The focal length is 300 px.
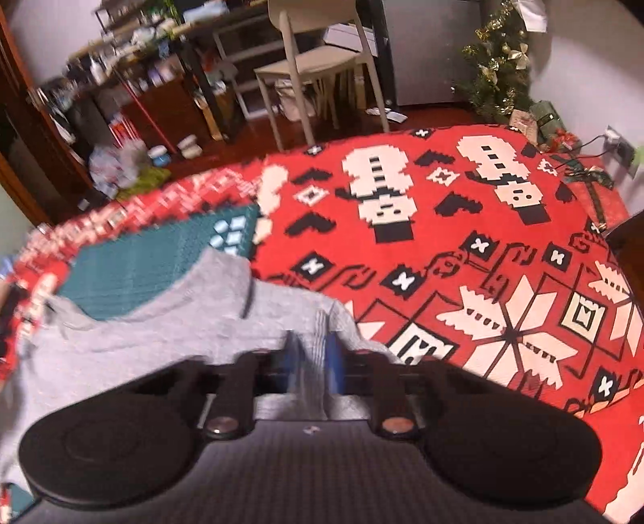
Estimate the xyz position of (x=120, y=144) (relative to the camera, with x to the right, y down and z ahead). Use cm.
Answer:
(-136.1, -86.1, 169.4)

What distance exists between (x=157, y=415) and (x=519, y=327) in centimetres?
19.2

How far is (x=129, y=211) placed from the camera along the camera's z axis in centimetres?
37.3

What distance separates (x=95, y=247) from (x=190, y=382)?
0.378 meters

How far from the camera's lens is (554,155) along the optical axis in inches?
25.93

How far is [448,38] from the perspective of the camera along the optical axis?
1020 millimetres

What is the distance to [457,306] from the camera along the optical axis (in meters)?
0.174

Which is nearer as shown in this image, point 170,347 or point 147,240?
point 170,347

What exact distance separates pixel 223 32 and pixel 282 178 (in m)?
1.683

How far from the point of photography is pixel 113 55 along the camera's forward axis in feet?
4.020

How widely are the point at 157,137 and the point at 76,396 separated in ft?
6.107

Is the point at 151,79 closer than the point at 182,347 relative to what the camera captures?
No

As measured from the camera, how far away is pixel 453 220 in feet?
0.712

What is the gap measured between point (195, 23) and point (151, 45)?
36.6cm

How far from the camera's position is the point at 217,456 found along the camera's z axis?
4.6 centimetres

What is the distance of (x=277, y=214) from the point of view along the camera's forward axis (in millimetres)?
274

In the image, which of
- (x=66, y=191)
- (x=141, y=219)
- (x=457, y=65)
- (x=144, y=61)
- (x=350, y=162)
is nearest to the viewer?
(x=350, y=162)

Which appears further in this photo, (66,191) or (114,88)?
(66,191)

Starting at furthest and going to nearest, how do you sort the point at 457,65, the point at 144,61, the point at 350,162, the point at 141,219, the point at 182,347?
the point at 144,61
the point at 457,65
the point at 141,219
the point at 350,162
the point at 182,347

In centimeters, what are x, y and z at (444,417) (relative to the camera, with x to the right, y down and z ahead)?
(2.9, 3.3, 5.4)

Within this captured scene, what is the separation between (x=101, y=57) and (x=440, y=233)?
2.220 meters

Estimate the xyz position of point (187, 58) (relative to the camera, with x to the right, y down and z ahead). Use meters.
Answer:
(-0.717, -1.202, 1.326)

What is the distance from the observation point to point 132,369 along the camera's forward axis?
0.184m
